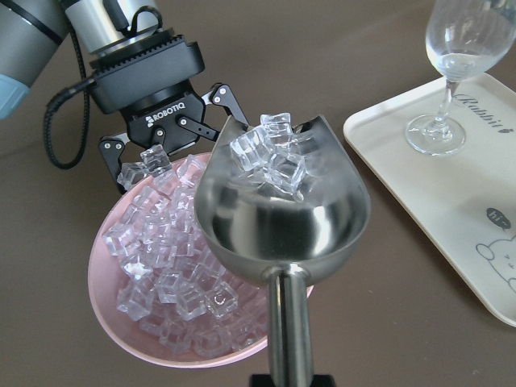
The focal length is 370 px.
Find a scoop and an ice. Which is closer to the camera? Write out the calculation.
Scoop: pixel (284, 242), depth ~ 17.2 cm
Ice: pixel (155, 157), depth ~ 35.1 cm
Depths: 17.2 < 35.1
Closer: scoop
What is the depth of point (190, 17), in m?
0.725
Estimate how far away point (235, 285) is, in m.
0.353
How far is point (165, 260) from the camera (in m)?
0.348
